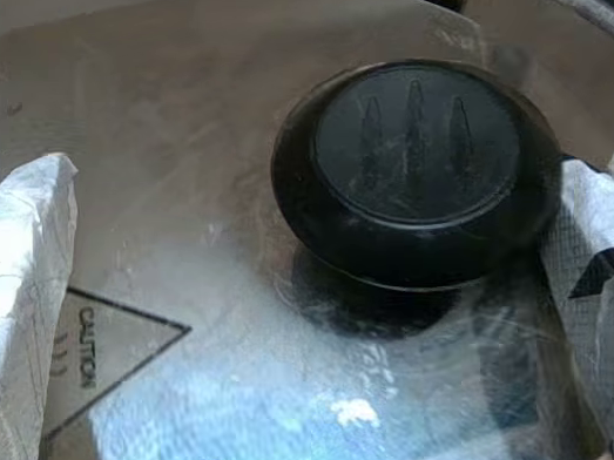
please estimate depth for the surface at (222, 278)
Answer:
Close to 12.4 centimeters.
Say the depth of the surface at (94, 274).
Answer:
12.5 centimeters or so.
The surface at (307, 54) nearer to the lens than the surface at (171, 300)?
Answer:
no
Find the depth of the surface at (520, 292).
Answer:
Depth: 11.9 centimeters.
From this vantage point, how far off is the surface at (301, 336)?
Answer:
Somewhere near 11.9 centimeters.
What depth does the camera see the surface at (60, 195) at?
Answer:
That's 10.6 centimeters.
